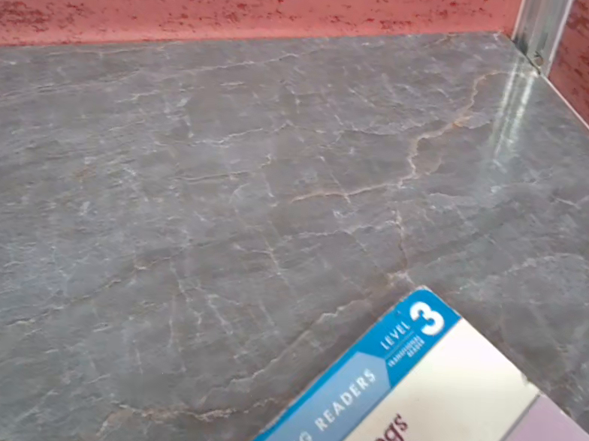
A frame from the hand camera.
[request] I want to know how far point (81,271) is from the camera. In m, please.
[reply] about 0.266 metres
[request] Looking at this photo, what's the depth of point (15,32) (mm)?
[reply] about 441 millimetres
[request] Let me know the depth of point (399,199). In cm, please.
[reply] about 29.7 centimetres
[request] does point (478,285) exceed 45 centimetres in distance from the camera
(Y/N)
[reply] N
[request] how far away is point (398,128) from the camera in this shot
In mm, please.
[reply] about 344 millimetres
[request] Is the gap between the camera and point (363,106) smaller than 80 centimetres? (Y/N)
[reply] Y
